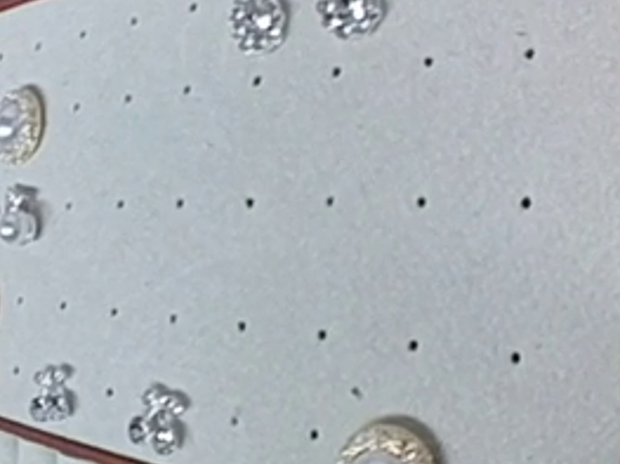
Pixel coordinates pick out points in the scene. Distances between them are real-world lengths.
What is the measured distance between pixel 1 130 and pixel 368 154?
3.30 inches

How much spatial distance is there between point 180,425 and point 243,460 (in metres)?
0.014

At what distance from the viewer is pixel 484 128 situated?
0.100 meters

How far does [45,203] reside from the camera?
0.491ft

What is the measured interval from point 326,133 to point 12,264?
7.7 centimetres

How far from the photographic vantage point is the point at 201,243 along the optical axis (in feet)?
0.413

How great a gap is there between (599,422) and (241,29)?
0.078 meters

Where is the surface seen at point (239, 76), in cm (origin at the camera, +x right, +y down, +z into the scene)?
(-1.1, -2.4, 12.4)

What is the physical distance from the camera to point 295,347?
114mm

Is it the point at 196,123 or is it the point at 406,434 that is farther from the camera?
the point at 196,123

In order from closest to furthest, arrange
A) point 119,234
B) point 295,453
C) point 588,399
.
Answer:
point 588,399 < point 295,453 < point 119,234

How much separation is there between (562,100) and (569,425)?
39 millimetres

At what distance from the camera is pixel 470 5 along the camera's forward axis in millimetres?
102

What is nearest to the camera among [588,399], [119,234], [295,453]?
[588,399]

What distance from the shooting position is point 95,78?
0.473 feet

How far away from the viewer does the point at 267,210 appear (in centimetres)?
11.9

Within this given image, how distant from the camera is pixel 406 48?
0.107 metres

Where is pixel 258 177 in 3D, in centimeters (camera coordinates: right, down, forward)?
(-0.8, -0.8, 12.0)

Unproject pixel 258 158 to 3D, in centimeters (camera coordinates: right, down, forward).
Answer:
(-0.8, -1.1, 12.0)

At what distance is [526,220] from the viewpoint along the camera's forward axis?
3.76 inches

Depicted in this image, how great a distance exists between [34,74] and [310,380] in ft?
0.290

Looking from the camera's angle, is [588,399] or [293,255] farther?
[293,255]
